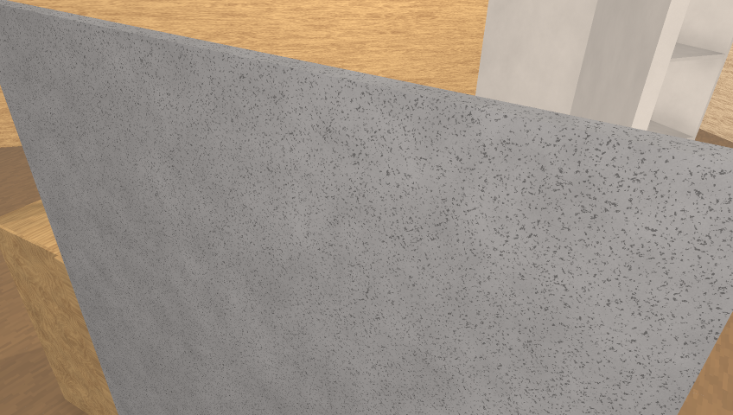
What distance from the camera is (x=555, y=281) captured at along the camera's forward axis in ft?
0.923

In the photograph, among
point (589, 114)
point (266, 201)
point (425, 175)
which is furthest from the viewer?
point (589, 114)

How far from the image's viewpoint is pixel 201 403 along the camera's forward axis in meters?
0.676

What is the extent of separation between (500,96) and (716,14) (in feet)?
1.177

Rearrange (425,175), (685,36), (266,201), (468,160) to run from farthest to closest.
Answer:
(685,36)
(266,201)
(425,175)
(468,160)

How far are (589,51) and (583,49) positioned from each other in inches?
1.83

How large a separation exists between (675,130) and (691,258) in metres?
0.785

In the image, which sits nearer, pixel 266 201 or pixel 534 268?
pixel 534 268

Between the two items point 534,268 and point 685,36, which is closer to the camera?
point 534,268

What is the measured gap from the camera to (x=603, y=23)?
23.85 inches

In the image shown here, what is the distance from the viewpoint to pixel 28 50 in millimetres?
542

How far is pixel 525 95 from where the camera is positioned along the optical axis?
32.84 inches

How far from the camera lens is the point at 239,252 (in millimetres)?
462

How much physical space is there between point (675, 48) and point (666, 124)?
150 millimetres

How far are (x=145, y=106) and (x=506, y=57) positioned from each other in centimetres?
64.1

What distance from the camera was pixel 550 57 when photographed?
30.16 inches

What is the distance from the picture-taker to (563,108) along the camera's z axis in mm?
758

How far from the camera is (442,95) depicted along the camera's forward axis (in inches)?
11.15

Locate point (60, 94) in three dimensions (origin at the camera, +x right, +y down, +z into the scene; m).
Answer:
(-0.343, -0.126, 0.541)

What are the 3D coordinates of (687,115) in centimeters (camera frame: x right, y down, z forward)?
(57.4, -16.4, 86.4)

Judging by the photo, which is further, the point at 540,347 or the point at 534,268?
the point at 540,347

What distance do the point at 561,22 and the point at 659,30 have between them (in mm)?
344

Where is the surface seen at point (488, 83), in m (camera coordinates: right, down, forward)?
(0.235, -0.238, 0.928)
